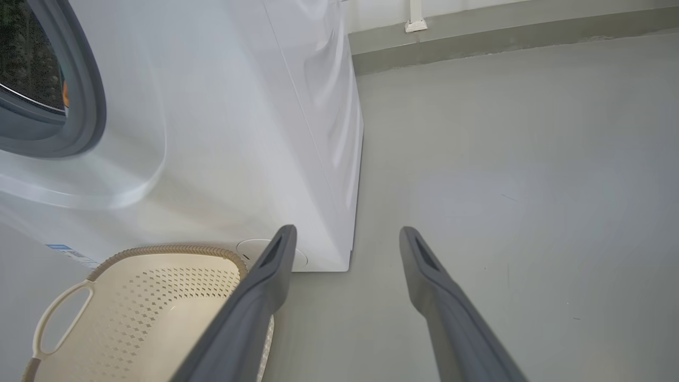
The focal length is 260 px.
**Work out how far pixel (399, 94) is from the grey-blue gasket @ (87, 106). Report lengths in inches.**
approx. 27.4 inches

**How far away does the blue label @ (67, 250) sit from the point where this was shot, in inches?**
approx. 18.3 inches

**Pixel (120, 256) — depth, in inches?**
approx. 15.4 inches

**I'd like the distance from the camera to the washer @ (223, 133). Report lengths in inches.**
approx. 8.7 inches

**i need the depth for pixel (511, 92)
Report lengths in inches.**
approx. 25.3 inches

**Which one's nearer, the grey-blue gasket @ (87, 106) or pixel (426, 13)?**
the grey-blue gasket @ (87, 106)

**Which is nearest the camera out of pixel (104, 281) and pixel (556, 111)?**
pixel (104, 281)

